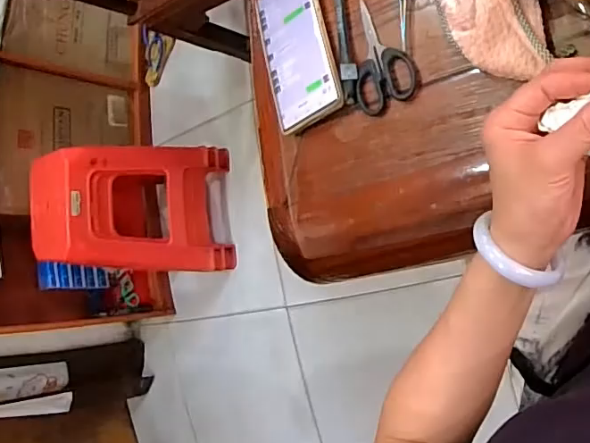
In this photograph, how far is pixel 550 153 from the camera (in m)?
0.26

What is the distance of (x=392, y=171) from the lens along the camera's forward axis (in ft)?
1.55

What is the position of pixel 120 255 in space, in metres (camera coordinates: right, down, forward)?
(-0.450, 0.096, 1.346)

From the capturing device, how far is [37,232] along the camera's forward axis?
130.9 centimetres

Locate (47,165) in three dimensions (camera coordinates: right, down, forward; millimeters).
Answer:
(-621, -106, 1246)

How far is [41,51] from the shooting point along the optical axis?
1.51m

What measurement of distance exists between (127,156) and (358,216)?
96.4 centimetres

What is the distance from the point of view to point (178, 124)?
174.5cm

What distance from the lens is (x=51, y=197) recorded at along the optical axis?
1.25 meters

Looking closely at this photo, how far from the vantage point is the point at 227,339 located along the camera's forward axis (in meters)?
1.55

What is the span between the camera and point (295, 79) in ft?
1.71

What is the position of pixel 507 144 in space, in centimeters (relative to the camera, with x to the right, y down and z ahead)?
(11.5, -4.1, 28.0)

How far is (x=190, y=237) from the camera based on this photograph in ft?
4.81
